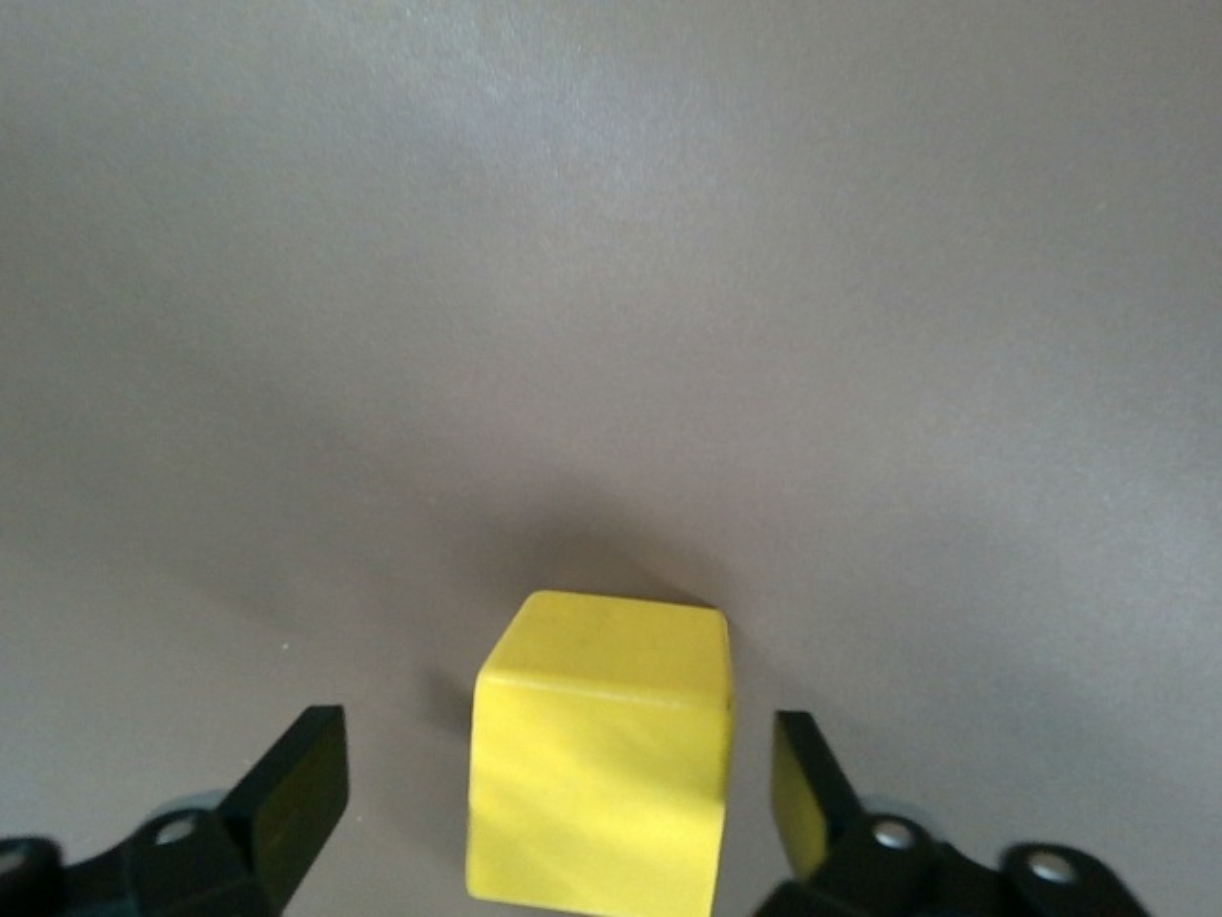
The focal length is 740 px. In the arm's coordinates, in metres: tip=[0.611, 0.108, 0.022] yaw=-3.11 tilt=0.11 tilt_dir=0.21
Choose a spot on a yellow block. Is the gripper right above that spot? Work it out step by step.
Yellow block: pixel (604, 696)
Where the gripper would land: (567, 730)
Gap right in the image ≈ 0.012 m
Gap up in the image ≈ 0.020 m
Image right, in the arm's axes = (cos(yaw), sin(yaw)) = (cos(-3.11), sin(-3.11)) = (-1.000, -0.032)
Image up, in the arm's axes = (-sin(yaw), cos(yaw)) = (0.032, -1.000)
Move = gap right × image right + gap up × image up = 0.012 × (-1.000, -0.032) + 0.020 × (0.032, -1.000) = (-0.011, -0.020) m
New position = tip + move = (0.611, 0.108) + (-0.011, -0.020) = (0.600, 0.088) m
Length of the move = √((-0.011)² + (-0.020)²) = 0.023 m
Lined up (within 0.02 m)? 0.023 ≥ 0.02, so no
